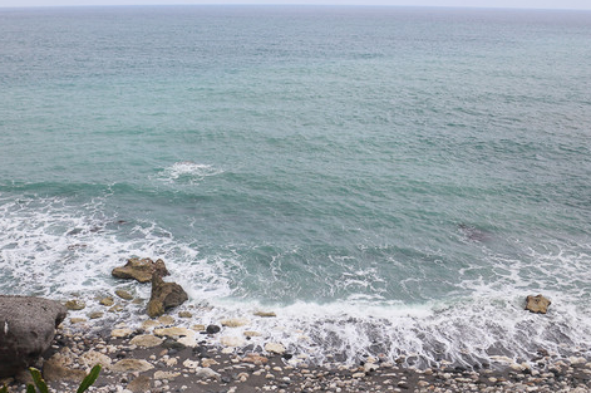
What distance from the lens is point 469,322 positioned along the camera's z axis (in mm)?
23704

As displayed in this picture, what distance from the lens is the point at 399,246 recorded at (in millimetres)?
29750

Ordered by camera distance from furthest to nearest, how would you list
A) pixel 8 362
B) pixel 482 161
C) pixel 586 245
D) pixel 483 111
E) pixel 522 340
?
1. pixel 483 111
2. pixel 482 161
3. pixel 586 245
4. pixel 522 340
5. pixel 8 362

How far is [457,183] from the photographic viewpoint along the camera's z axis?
37538 mm

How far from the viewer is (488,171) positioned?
39.9m

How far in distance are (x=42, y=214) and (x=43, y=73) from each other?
50185 millimetres

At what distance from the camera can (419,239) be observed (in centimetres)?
3059

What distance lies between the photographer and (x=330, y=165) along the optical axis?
1602 inches

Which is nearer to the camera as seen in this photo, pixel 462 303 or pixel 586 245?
pixel 462 303

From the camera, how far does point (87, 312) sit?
891 inches

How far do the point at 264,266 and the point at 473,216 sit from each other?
14.2 meters

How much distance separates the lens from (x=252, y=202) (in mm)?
34002

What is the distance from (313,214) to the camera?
33.0 m

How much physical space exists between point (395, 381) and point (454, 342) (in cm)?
411

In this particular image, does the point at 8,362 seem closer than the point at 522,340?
Yes

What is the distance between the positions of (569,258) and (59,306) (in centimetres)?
2590

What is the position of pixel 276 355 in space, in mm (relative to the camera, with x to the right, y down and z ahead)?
(-771, 6296, 20612)

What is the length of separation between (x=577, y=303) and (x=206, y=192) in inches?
871

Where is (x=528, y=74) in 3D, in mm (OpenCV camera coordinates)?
(35102, -18466, 79584)

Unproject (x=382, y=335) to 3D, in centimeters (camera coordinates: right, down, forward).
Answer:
(364, 589, 2242)

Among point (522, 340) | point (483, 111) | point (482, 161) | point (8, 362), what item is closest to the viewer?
point (8, 362)

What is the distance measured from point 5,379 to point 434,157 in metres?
34.4
